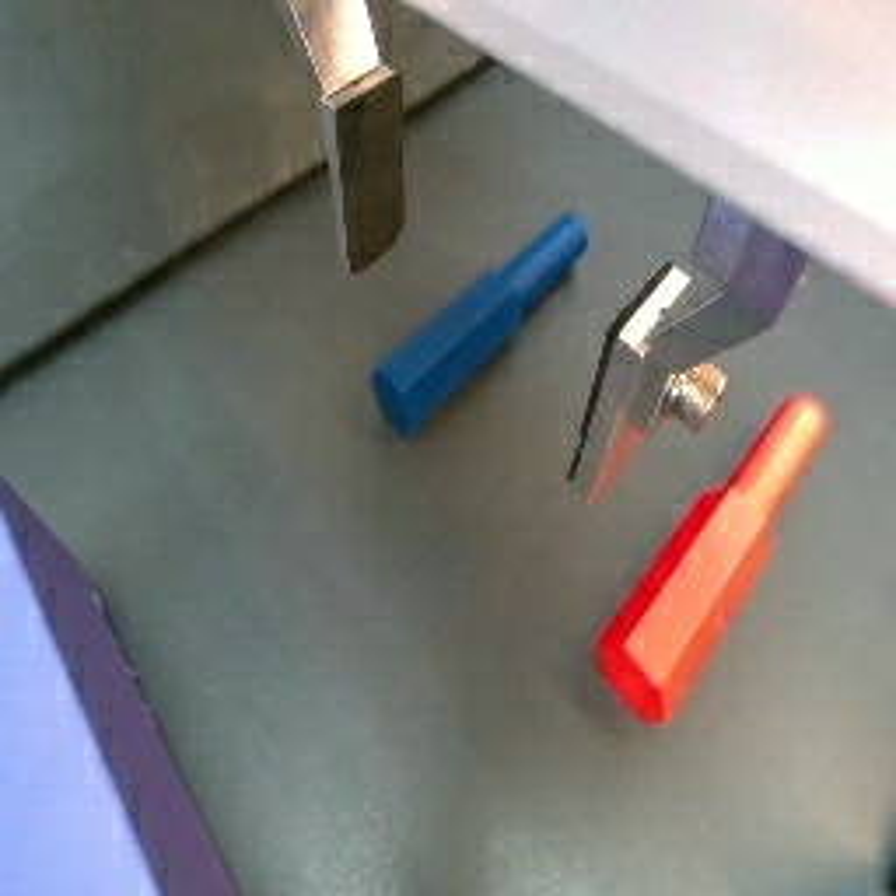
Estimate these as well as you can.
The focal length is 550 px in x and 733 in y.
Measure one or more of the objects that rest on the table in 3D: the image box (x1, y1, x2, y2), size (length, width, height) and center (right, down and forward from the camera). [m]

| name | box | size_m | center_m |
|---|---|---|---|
| red plastic peg | [595, 396, 830, 724] | [0.101, 0.023, 0.020] | [0.084, 0.021, 0.169] |
| blue plastic peg | [371, 214, 588, 438] | [0.100, 0.018, 0.020] | [0.017, -0.035, 0.206] |

